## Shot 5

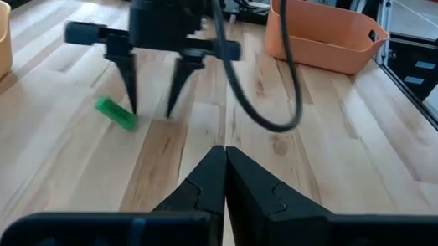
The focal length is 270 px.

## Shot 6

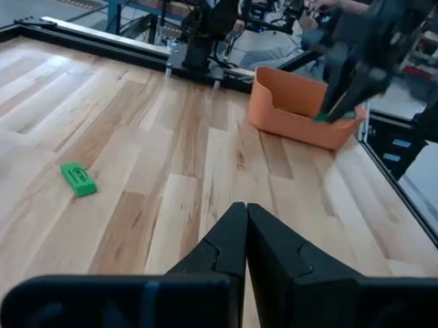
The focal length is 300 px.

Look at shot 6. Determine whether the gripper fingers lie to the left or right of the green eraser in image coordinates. right
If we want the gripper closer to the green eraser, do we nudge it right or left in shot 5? left
